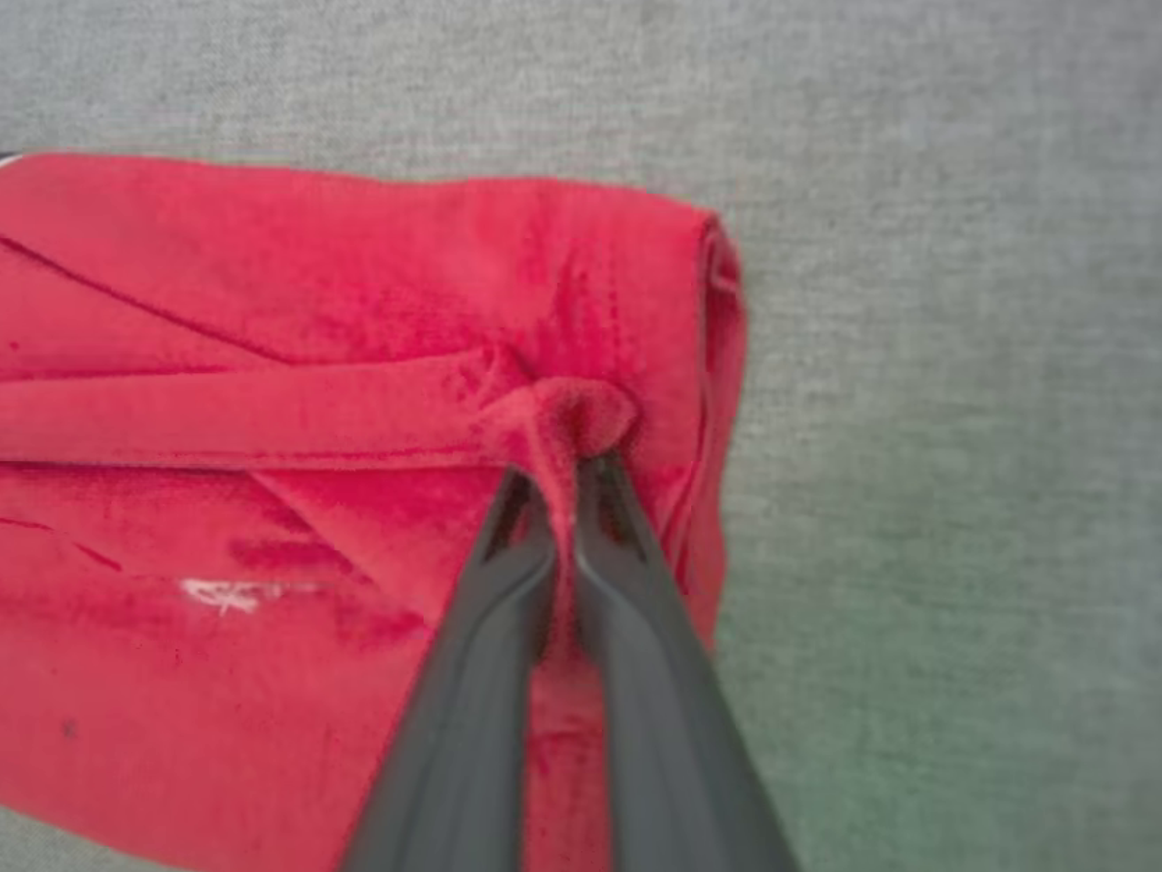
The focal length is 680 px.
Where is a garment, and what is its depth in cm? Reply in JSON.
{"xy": [107, 404], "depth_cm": 12.2}
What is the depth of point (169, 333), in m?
0.125
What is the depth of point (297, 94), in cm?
13.0
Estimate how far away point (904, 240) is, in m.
0.101
